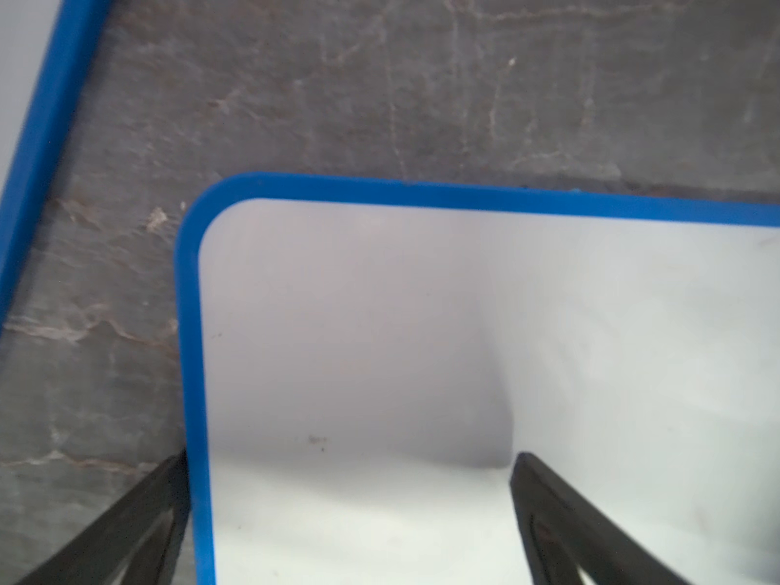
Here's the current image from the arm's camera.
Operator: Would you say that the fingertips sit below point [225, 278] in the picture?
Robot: yes
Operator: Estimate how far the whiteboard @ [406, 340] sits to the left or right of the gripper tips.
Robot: right: 1.7cm
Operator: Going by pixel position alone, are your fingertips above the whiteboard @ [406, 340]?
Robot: no
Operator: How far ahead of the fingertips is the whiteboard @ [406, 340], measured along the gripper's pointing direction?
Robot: 1.4cm
